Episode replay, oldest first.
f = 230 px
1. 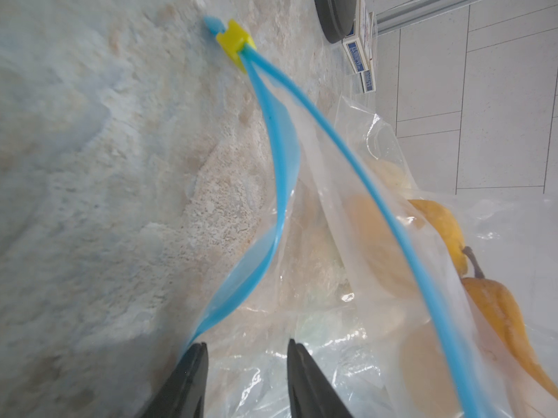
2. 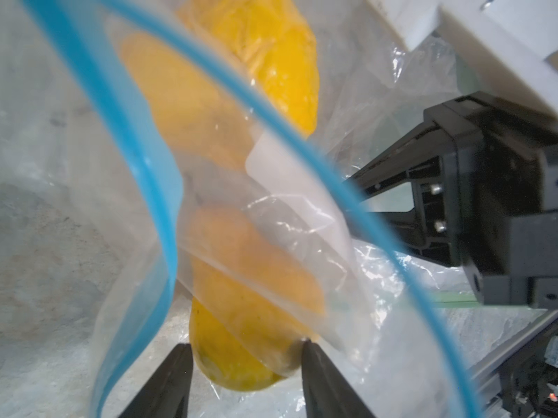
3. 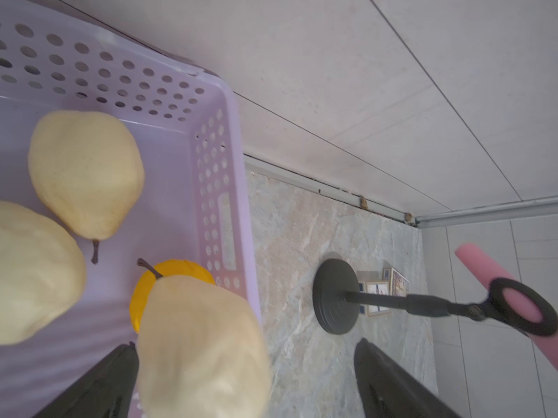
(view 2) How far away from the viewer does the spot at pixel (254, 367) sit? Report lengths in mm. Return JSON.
{"value_mm": 84}
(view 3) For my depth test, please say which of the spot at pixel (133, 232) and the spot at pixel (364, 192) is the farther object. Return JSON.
{"value": "spot at pixel (364, 192)"}
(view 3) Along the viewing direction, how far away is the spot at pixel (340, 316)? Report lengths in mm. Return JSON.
{"value_mm": 388}
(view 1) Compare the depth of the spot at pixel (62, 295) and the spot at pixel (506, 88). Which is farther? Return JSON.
{"value": "spot at pixel (506, 88)"}
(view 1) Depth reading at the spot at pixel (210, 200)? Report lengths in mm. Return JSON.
{"value_mm": 98}
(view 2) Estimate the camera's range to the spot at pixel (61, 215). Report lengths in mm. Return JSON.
{"value_mm": 103}
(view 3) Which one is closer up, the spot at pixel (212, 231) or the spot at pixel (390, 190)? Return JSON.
{"value": "spot at pixel (212, 231)"}
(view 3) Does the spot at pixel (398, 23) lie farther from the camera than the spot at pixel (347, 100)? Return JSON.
{"value": false}
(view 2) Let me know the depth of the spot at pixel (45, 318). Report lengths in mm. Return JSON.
{"value_mm": 100}
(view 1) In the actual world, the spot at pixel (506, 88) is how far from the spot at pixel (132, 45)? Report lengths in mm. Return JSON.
{"value_mm": 708}
